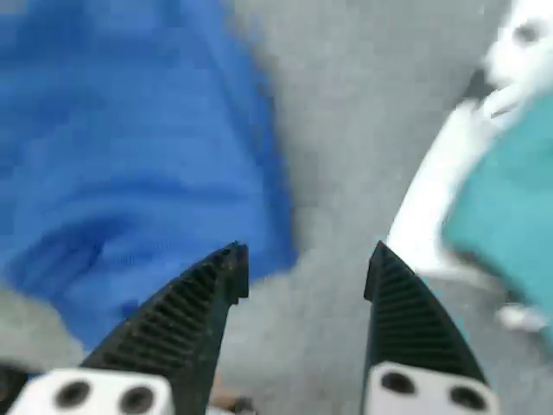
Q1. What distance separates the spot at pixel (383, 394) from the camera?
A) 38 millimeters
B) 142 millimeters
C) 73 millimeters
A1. C) 73 millimeters

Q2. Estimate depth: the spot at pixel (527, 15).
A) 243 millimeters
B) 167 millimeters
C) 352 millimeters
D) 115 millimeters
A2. B) 167 millimeters

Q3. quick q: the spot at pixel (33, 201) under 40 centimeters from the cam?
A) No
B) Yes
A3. B) Yes

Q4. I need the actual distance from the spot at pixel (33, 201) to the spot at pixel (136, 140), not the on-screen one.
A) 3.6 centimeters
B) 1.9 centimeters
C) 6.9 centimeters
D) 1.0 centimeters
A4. C) 6.9 centimeters

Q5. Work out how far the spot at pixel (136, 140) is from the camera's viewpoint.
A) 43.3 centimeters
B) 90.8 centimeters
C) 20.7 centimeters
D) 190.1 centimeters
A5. C) 20.7 centimeters

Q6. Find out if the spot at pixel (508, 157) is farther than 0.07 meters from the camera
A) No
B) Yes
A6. B) Yes

